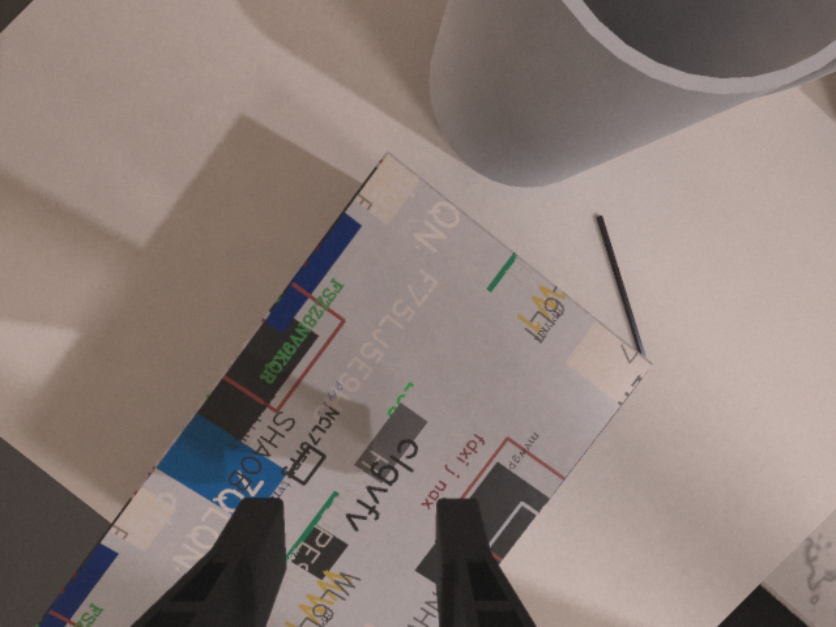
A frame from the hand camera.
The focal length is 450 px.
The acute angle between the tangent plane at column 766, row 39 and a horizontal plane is 90°.
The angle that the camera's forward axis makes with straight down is 9°.
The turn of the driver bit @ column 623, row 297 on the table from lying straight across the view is 69°.
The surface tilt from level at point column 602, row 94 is 90°.
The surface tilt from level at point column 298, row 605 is 0°.
